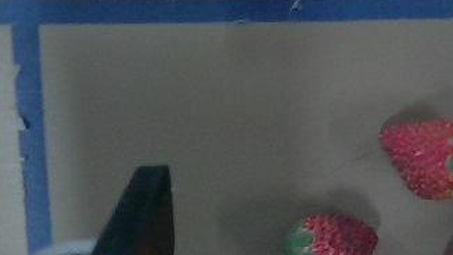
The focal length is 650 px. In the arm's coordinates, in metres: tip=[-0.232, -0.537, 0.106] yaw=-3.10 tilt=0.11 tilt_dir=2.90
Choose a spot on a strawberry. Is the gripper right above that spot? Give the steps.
Strawberry: pixel (327, 250)
Where the gripper would land: (308, 75)
Error right in the picture ~ 0.003 m
Error up in the picture ~ -0.061 m
Picture right, in the arm's axes = (cos(yaw), sin(yaw)) = (cos(-3.10), sin(-3.10)) = (-0.999, -0.042)
Picture up, in the arm's axes = (-sin(yaw), cos(yaw)) = (0.042, -0.999)
Move = error right * picture right + error up * picture up = 0.003 * (-0.999, -0.042) + (-0.061) * (0.042, -0.999) = (-0.006, 0.061) m
Target = tip + move = (-0.232, -0.537) + (-0.006, 0.061) = (-0.238, -0.476) m
Length of the move = sqrt((-0.006)**2 + 0.061**2) = 0.061 m
Lined up (within 0.02 m)? 0.061 >= 0.02, so no
